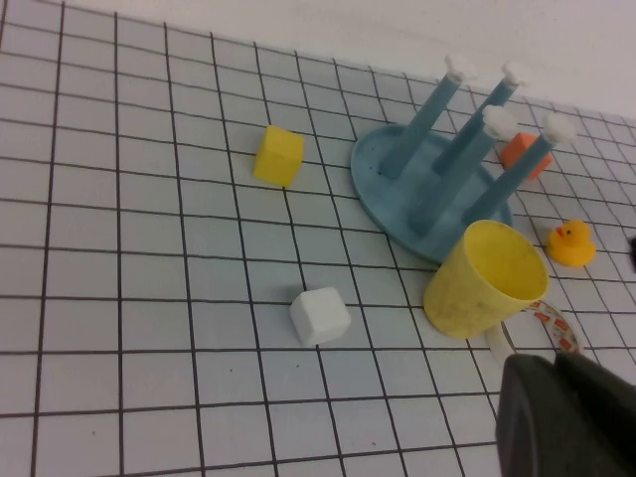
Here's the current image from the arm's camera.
Does a 5.7 in opening suffice to grasp the cup across its width?
=> Yes.
Pick the farther one: the cup or the duck.
=> duck
Measure the cup for me, longest side. Use inches. Number only.
=> 4.4
